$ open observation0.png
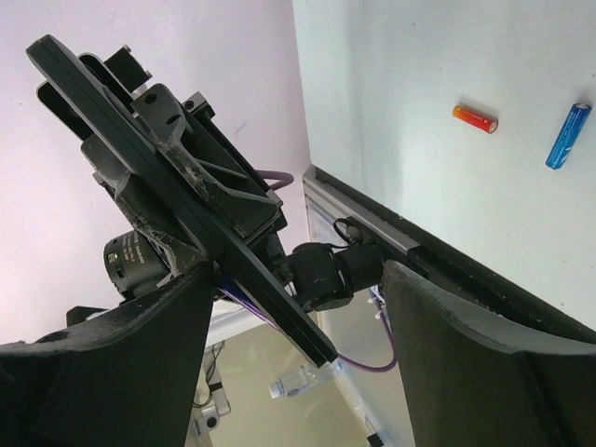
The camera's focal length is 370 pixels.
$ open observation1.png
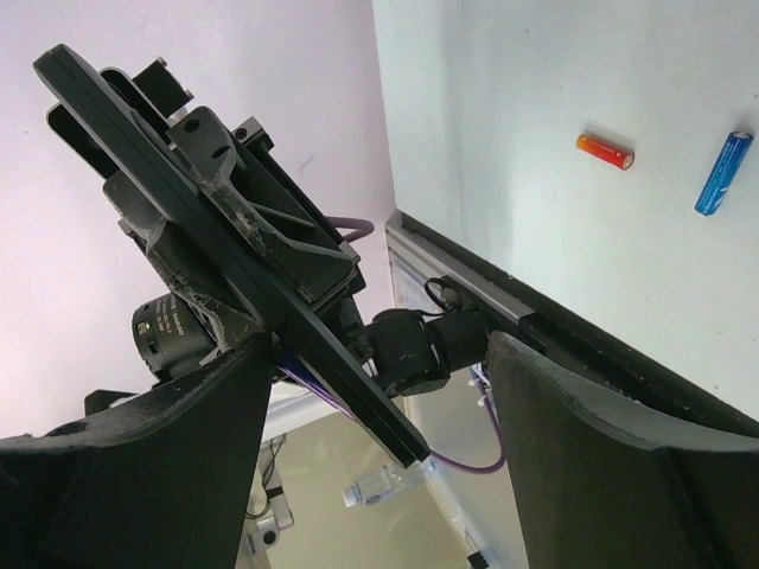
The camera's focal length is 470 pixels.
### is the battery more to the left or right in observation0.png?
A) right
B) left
A

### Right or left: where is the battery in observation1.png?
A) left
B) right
B

